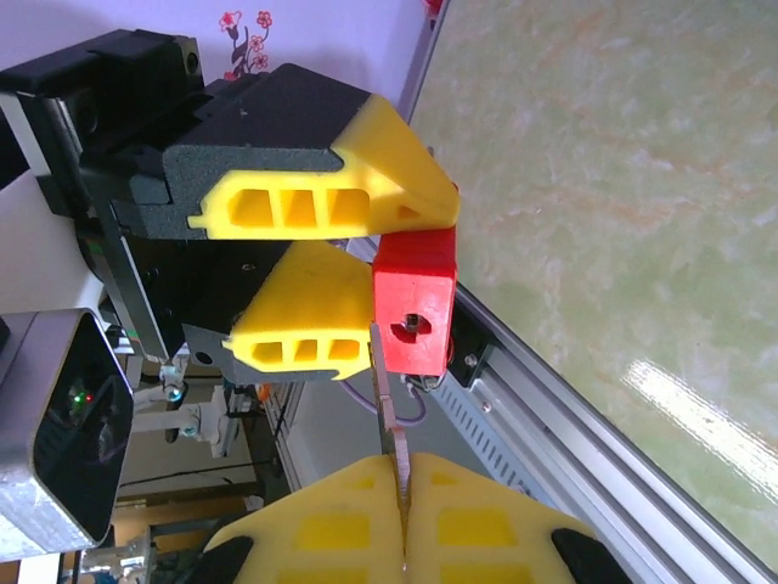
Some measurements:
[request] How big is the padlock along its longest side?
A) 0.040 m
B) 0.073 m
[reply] A) 0.040 m
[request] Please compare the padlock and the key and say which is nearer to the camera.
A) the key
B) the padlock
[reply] A) the key
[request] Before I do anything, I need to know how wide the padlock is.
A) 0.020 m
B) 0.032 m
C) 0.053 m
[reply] A) 0.020 m
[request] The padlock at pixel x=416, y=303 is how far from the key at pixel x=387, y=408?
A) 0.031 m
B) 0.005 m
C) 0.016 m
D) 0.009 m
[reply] A) 0.031 m
